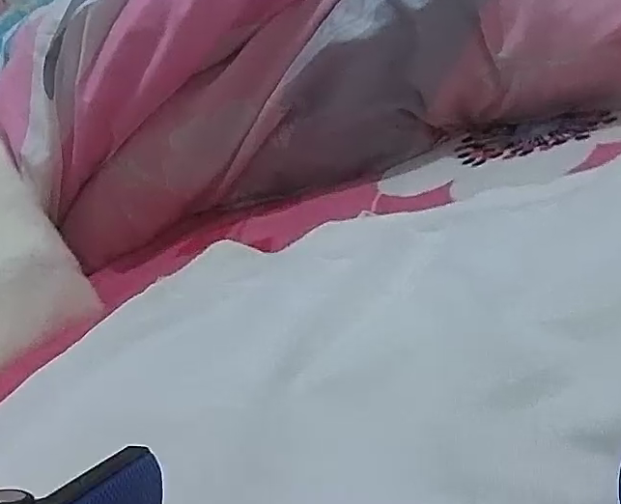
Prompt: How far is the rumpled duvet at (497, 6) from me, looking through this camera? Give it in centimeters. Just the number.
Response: 46.9

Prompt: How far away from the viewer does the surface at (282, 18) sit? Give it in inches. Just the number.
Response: 21.7

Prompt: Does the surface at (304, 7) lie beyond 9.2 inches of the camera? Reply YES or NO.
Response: YES

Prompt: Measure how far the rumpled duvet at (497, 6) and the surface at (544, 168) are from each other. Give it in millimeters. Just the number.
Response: 128

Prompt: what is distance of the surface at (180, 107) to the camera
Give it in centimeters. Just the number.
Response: 58.3

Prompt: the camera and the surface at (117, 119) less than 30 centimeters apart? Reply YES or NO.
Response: NO

